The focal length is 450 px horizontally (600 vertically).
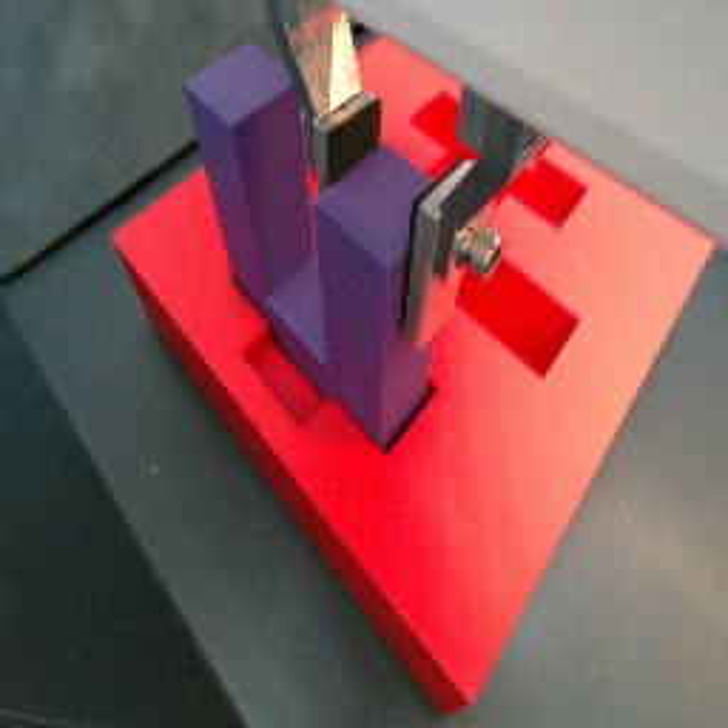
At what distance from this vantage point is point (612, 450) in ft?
0.774

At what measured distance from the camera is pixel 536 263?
0.728 feet

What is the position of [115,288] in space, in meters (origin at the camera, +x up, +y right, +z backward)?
(0.038, -0.156, -0.288)

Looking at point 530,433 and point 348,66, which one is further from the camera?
point 530,433

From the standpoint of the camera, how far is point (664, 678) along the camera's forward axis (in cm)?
19.0

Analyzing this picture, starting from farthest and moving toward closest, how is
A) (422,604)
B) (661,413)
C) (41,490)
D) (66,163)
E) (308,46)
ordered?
(66,163) → (661,413) → (41,490) → (422,604) → (308,46)

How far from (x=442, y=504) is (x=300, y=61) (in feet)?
0.403

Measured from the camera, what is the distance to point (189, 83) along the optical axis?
16.5 centimetres

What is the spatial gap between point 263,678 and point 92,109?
0.298 m

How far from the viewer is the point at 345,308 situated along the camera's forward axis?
0.501 ft

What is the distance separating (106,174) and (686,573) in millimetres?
391

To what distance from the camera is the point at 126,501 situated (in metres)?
0.225

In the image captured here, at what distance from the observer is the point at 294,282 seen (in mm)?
214

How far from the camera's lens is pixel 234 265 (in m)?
0.212

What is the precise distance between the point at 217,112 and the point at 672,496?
250 mm

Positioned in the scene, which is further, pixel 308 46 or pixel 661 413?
pixel 661 413

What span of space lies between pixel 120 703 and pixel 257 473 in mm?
102

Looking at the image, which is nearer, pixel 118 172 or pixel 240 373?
pixel 240 373

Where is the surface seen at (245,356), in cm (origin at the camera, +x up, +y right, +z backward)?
(0.4, -5.0, -20.3)

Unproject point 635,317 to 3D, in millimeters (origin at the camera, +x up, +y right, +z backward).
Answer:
(18, 131, -207)

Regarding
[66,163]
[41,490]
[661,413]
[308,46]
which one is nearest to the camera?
[308,46]

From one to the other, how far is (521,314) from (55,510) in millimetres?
226

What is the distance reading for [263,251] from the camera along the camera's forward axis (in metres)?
0.194
